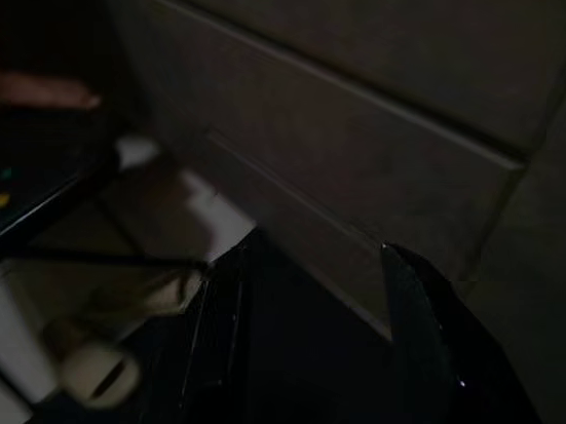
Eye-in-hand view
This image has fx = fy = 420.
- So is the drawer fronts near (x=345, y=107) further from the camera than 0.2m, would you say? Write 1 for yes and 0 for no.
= 1
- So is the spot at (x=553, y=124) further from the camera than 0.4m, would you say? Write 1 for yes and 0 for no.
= 0
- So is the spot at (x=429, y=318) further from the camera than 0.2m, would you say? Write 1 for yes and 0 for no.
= 0
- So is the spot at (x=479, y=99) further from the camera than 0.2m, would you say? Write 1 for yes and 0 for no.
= 1
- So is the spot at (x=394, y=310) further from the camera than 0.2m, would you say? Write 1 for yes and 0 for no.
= 0
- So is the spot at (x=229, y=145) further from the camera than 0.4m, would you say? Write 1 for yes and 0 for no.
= 1
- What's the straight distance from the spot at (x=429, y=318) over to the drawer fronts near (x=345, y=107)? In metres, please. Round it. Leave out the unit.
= 0.33
